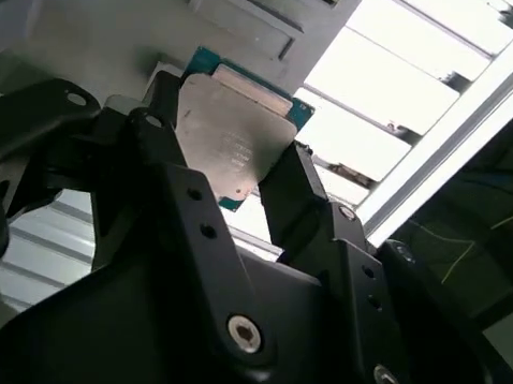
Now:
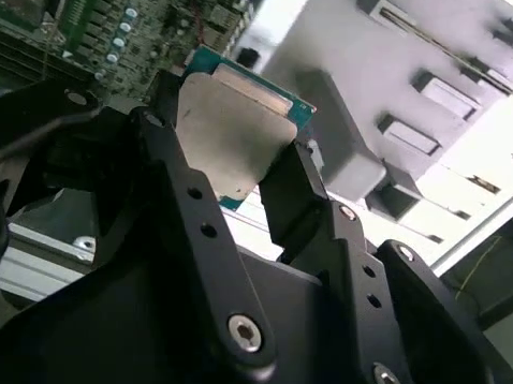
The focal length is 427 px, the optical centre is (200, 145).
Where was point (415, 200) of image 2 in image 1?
hidden
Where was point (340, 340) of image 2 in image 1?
on the gripper
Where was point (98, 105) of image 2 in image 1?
on the gripper
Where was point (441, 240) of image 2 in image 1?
hidden
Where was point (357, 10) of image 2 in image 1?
out of view
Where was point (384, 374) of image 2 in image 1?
on the gripper
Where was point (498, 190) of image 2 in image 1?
[374, 185]
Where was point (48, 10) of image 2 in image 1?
out of view
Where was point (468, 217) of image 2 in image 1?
hidden
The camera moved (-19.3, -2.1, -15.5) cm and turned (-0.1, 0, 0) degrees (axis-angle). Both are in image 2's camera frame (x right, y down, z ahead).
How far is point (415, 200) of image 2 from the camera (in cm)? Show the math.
Same point in image 1: hidden, so can't triangulate
Depth ≈ 38.8 cm
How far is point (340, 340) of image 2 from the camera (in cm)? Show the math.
Same point in image 1: it moves with the camera, so can't triangulate
Depth ≈ 7.7 cm
